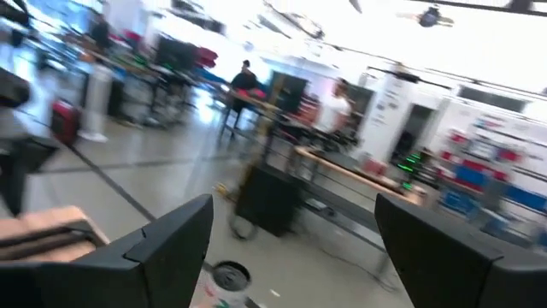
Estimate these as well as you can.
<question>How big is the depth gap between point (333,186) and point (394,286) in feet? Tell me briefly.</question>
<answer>Around 1.4 ft deeper.</answer>
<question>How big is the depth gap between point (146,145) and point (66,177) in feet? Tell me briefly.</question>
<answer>Around 4.3 ft deeper.</answer>
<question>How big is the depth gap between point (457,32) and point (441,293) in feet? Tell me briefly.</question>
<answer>Around 13.2 ft deeper.</answer>
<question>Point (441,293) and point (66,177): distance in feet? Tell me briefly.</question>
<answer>Around 10.2 ft, point to point.</answer>
